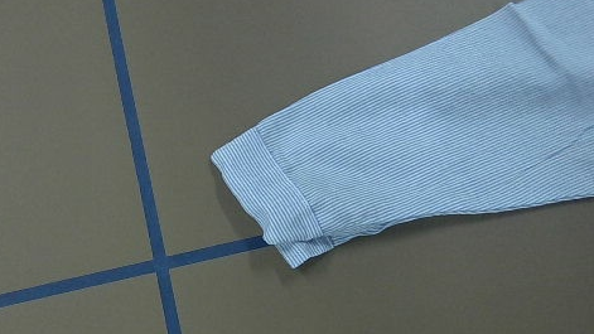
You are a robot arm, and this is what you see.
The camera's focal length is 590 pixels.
Input: how long the cuff seen at <266, 193> is? I need it in cm. Roughly is fine.
Output: 11 centimetres
Input: Does a 2 centimetres opening suffice to grasp the cuff seen at <266, 193> across its width?
Output: No
